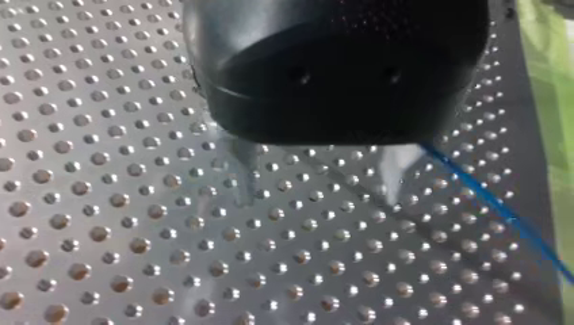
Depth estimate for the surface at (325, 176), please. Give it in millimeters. About 254 mm.
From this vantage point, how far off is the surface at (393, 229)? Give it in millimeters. About 246 mm.
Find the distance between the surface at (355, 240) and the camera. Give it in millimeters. About 236 mm.
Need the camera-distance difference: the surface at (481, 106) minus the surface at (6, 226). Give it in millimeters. About 131 mm.
